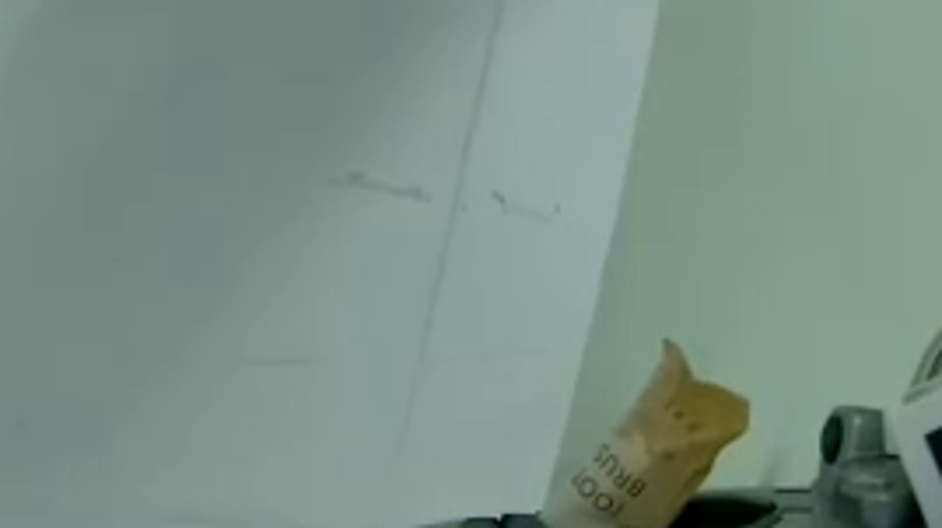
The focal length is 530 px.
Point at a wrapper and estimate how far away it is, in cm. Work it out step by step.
Location: (663, 431)
Edges: (618, 426), (700, 485)
Span in the image = sqrt((700 - 618)^2 + (485 - 426)^2) = 101 px
Physical span ≈ 3.1 cm
Distance = focal length * physical span / span in the image = 530 * 3.1 / 101 = 16.3 cm
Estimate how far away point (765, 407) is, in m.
0.56
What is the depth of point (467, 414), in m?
0.28
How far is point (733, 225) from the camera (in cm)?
50.9
